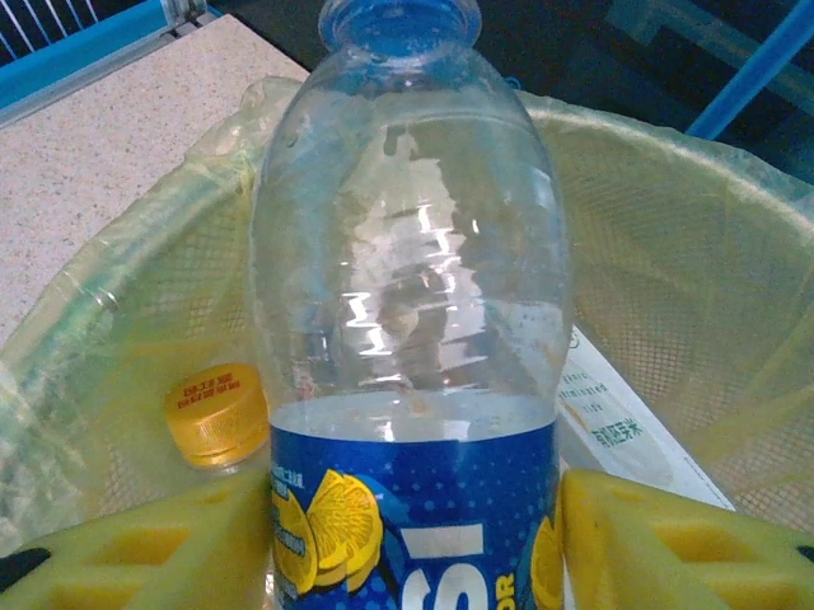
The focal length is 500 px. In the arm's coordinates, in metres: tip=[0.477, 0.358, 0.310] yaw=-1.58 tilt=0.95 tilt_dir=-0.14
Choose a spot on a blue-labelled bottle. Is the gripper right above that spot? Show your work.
Blue-labelled bottle: pixel (407, 318)
Going straight down, the gripper lands at: (416, 494)
Gap right in the image ~ -0.006 m
Gap up in the image ~ 0.024 m
Image right, in the arm's axes = (cos(yaw), sin(yaw)) = (cos(-1.58), sin(-1.58)) = (-0.009, -1.000)
Image up, in the arm's axes = (-sin(yaw), cos(yaw)) = (1.000, -0.009)
Move = gap right * image right + gap up * image up = -0.006 * (-0.009, -1.000) + 0.024 * (1.000, -0.009) = (0.024, 0.006) m
Target = tip + move = (0.477, 0.358) + (0.024, 0.006) = (0.501, 0.364) m
Distance to move = sqrt(0.024**2 + 0.006**2) = 0.025 m
Lined up (within 0.02 m)? 0.025 >= 0.02, so no
